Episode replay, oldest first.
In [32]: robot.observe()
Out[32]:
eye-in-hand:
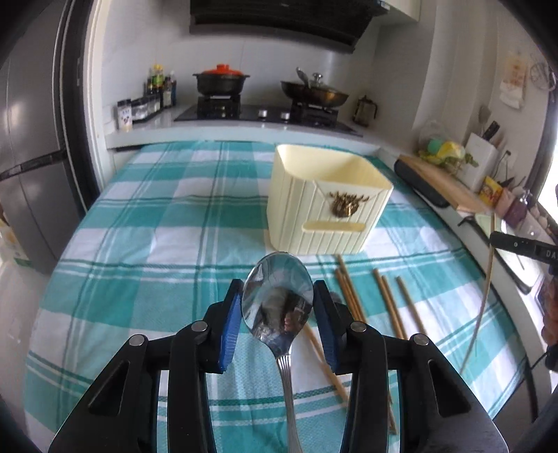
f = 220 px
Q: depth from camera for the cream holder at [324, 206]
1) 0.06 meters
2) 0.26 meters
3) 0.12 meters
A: 2
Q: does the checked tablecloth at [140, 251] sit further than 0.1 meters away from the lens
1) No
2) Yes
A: 2
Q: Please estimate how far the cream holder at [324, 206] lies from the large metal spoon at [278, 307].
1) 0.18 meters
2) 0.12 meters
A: 1
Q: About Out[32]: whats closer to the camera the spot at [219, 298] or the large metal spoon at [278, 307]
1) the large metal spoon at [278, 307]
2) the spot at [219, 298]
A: 1
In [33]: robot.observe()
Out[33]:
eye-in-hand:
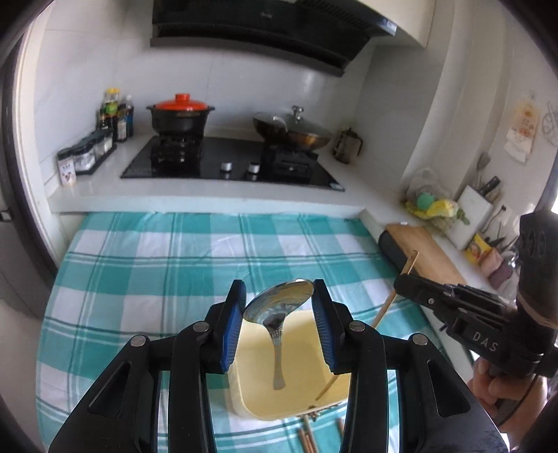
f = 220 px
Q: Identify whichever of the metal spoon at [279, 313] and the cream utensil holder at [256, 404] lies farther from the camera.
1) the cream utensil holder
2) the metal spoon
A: 1
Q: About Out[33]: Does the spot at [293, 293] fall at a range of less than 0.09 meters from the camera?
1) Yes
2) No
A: 2
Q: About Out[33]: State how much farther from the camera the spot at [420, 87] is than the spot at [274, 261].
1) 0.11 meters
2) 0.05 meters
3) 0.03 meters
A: 1
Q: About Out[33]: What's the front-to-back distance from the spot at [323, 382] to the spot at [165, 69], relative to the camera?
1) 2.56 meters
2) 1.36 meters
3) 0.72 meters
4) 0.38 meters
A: 4
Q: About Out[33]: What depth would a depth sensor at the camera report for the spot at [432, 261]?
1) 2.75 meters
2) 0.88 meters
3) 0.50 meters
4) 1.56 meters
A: 3
